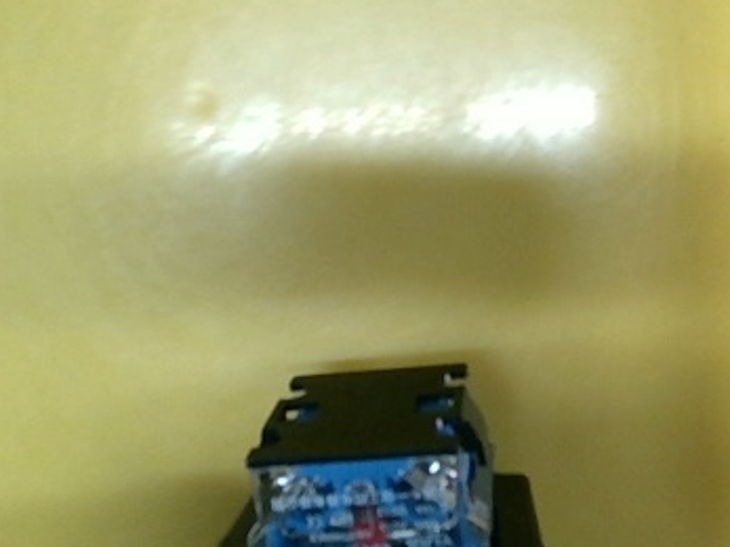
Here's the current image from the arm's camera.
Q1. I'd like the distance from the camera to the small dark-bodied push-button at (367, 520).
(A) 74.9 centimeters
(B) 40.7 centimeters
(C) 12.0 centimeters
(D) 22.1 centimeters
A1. C

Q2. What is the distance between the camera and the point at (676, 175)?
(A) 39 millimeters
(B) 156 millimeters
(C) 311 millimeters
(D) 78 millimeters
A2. B

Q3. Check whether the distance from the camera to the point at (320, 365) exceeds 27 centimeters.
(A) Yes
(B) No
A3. B

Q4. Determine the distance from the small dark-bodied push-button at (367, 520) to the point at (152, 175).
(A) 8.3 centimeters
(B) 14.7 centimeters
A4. A

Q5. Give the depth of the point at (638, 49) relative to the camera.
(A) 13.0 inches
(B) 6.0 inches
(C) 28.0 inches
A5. B

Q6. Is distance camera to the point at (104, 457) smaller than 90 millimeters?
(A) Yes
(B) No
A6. B

